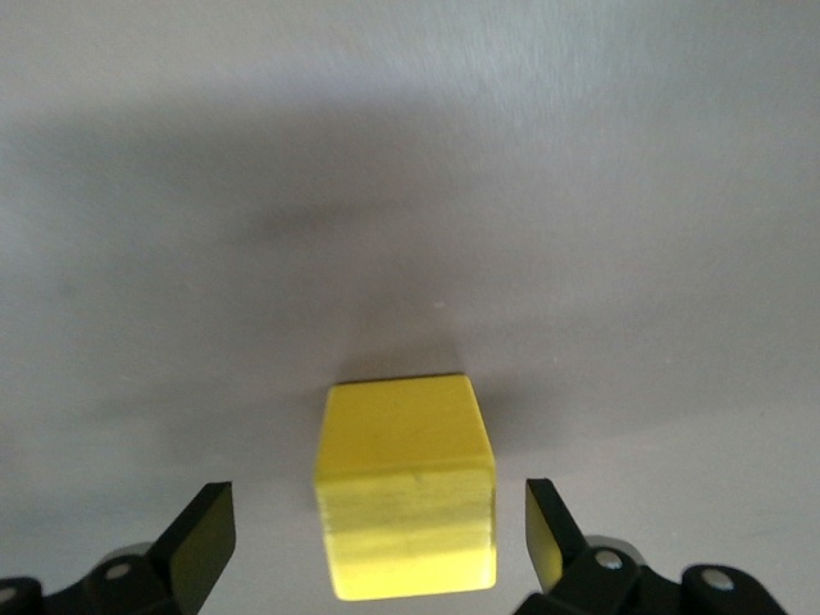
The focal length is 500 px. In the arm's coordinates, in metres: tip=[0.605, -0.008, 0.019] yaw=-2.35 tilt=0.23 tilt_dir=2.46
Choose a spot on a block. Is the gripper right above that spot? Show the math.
Block: pixel (405, 464)
Where the gripper would land: (380, 490)
Error right in the image ≈ 0.008 m
Error up in the image ≈ 0.028 m
Image right, in the arm's axes = (cos(yaw), sin(yaw)) = (cos(-2.35), sin(-2.35)) = (-0.703, -0.711)
Image up, in the arm's axes = (-sin(yaw), cos(yaw)) = (0.711, -0.703)
Move = error right * image right + error up * image up = 0.008 * (-0.703, -0.711) + 0.028 * (0.711, -0.703) = (0.014, -0.025) m
New position = tip + move = (0.605, -0.008) + (0.014, -0.025) = (0.619, -0.033) m
Length of the move = sqrt(0.014^2 + (-0.025)^2) = 0.029 m
Lined up (within 0.02 m)? 0.029 >= 0.02, so no
